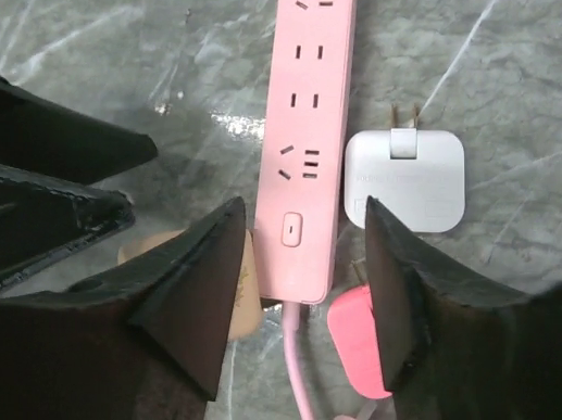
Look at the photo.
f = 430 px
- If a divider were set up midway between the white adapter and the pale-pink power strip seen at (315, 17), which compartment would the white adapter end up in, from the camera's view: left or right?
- Right.
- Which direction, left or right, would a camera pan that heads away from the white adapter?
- Left.
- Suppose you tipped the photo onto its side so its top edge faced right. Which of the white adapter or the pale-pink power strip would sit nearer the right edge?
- The pale-pink power strip.
